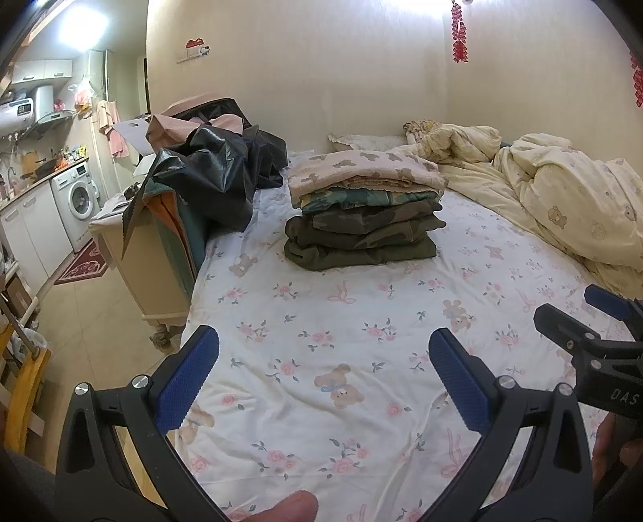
Out of the point at 483,266 and the point at 455,294, which one is the farther away?
the point at 483,266
Compared with the point at 273,167, is the point at 474,95 farther from the camera? Answer yes or no.
yes
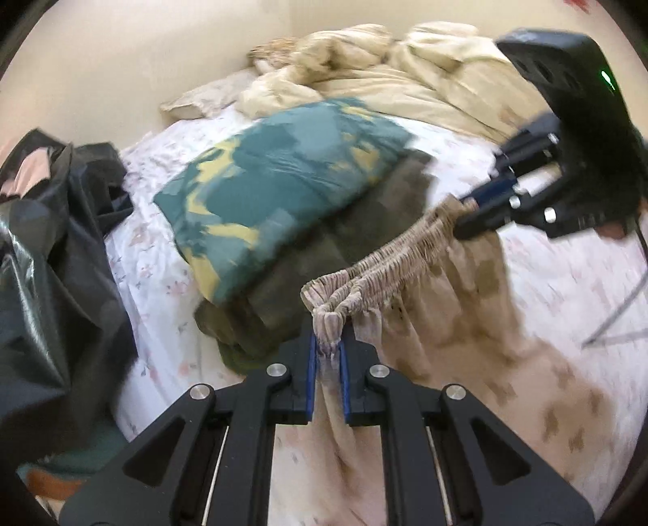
Out of the point at 163,446 and the point at 162,166, which one is the farther away?
the point at 162,166
Compared with the point at 496,99, is the point at 187,138 farther from the camera? Answer yes or no.
yes
